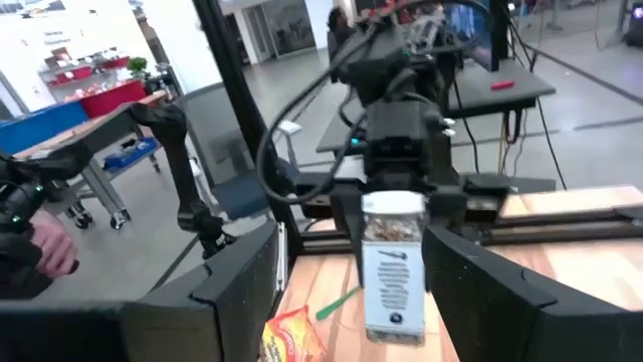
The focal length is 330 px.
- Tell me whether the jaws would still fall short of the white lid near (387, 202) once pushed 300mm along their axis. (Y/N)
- N.
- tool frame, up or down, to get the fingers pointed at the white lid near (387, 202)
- Down.
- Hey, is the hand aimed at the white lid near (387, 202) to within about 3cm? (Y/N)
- N.
